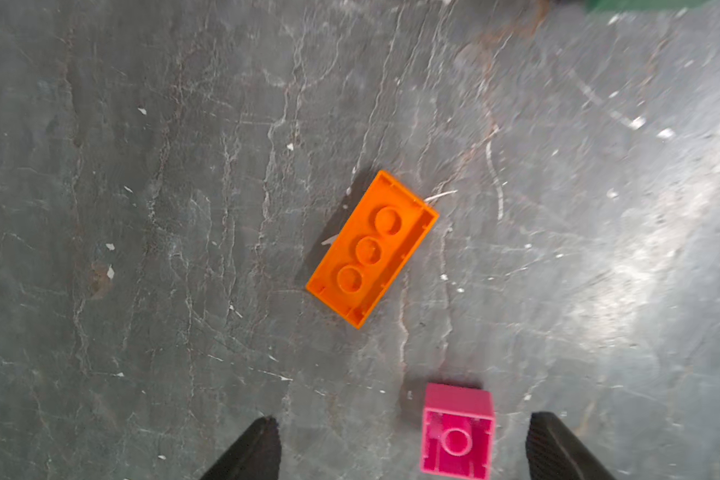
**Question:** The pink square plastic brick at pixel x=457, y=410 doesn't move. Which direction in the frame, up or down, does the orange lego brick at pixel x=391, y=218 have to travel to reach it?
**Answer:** Down.

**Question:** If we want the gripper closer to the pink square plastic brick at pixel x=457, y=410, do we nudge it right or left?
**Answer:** Right.

